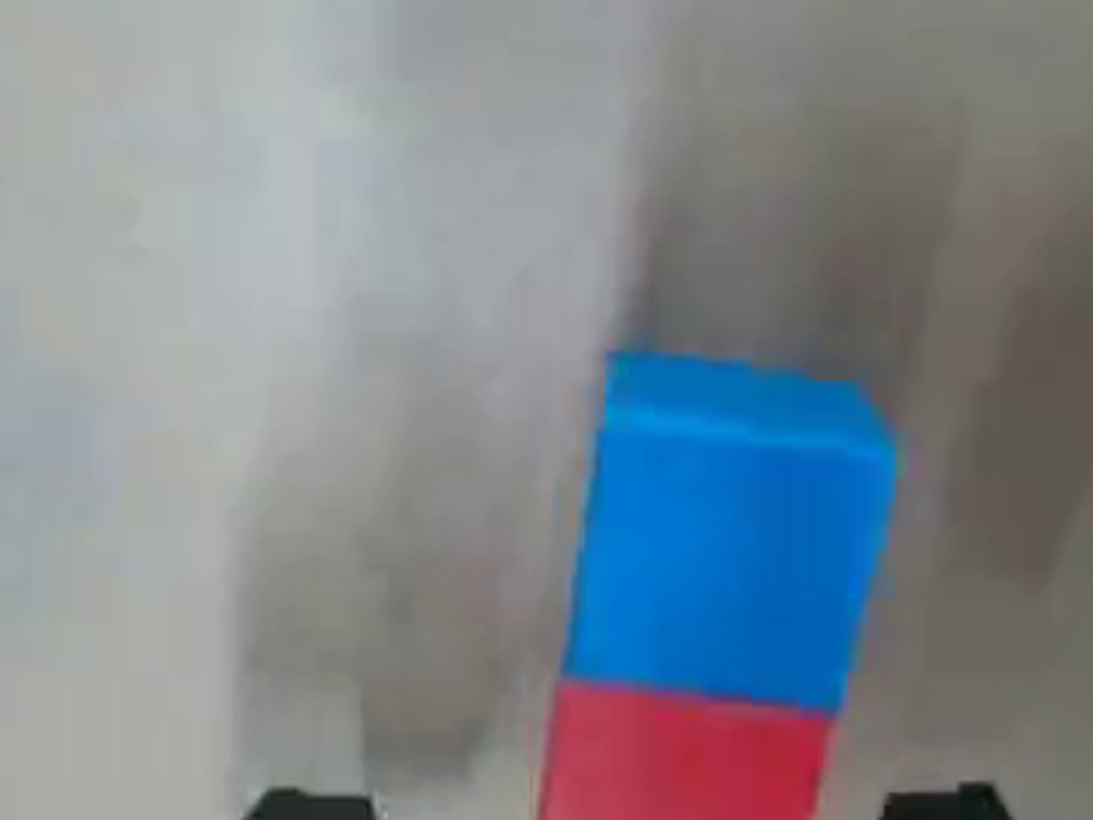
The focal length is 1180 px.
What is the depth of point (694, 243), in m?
0.164
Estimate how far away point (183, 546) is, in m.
0.173
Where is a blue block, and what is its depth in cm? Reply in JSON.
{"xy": [743, 518], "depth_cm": 13.7}
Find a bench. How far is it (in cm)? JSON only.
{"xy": [34, 158], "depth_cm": 15.8}
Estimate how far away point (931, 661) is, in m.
0.182
